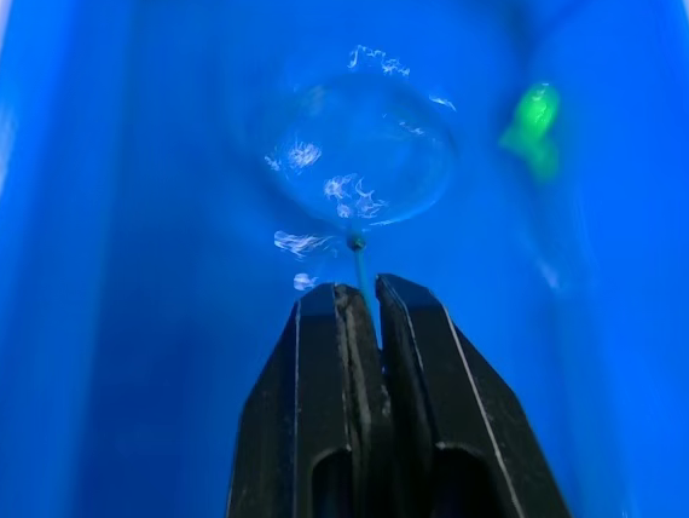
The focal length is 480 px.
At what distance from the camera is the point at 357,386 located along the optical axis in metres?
0.07

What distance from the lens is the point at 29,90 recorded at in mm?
81

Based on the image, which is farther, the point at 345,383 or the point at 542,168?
the point at 542,168

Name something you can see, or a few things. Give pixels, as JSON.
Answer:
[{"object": "net hoop", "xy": [364, 149]}]

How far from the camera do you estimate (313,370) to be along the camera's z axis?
63 millimetres

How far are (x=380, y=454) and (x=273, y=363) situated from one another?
0.061ft

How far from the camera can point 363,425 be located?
0.203 ft

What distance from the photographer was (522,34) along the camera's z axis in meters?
0.18

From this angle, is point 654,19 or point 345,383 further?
point 654,19

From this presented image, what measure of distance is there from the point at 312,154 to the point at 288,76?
2.8cm

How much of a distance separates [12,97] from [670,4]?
169mm

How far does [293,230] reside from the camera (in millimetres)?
139

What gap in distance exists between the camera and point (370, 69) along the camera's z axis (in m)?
0.16

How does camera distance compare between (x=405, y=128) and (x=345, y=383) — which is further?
(x=405, y=128)

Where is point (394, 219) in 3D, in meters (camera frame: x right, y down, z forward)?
(0.016, -0.012, 0.149)

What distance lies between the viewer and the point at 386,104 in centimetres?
15.9

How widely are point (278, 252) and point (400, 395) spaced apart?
0.253 ft

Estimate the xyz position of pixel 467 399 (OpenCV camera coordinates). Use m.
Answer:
(0.016, 0.018, 0.060)
